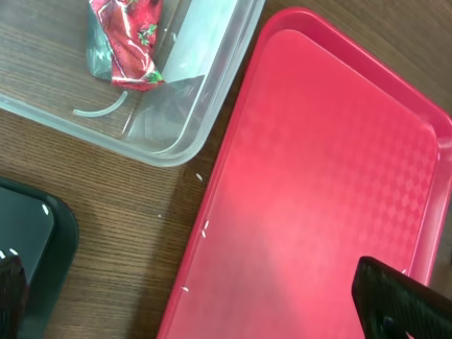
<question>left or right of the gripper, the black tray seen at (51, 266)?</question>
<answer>left</answer>
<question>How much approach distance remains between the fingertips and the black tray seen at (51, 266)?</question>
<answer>8.9 cm</answer>
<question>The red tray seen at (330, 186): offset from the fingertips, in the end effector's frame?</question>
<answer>right by 12.9 cm, then down by 9.4 cm, then forward by 20.1 cm</answer>
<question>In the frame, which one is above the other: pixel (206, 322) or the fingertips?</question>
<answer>the fingertips</answer>
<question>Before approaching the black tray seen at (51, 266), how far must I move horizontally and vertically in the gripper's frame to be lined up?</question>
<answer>left by 8.8 cm, then down by 8.5 cm</answer>
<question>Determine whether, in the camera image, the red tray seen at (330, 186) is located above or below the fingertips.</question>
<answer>above</answer>
